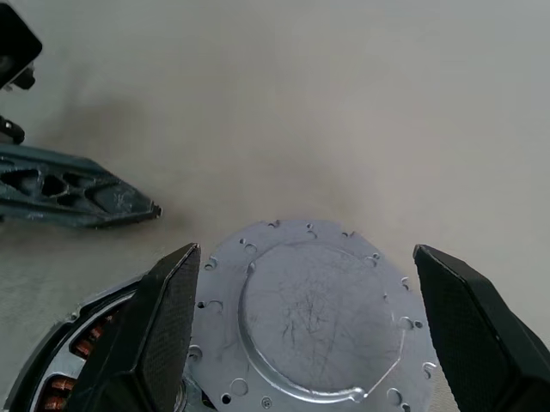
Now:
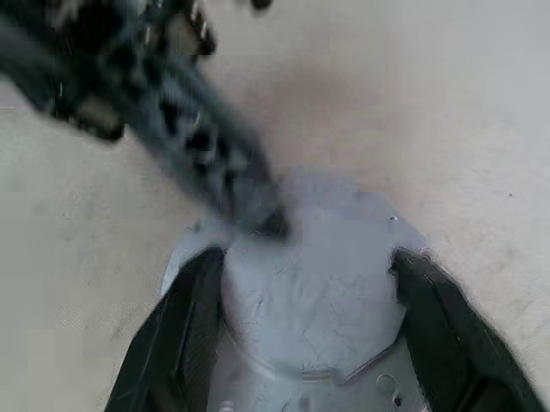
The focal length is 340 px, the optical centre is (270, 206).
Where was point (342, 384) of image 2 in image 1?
moved
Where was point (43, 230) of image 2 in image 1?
out of view
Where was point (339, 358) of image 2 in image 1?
moved
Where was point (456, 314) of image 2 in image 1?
on the gripper
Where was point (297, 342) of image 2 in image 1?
moved
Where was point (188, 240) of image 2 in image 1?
moved
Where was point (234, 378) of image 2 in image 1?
moved
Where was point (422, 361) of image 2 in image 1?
on the gripper
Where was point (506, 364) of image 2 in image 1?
on the gripper
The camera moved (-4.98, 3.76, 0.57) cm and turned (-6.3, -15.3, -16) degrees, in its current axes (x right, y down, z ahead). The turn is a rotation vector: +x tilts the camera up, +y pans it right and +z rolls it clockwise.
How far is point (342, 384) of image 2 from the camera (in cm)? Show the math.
In image 1: it moved, so can't triangulate
Depth by eye ≈ 8.6 cm
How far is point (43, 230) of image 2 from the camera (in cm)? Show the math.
In image 1: out of view, so can't triangulate
Depth by eye ≈ 13.8 cm
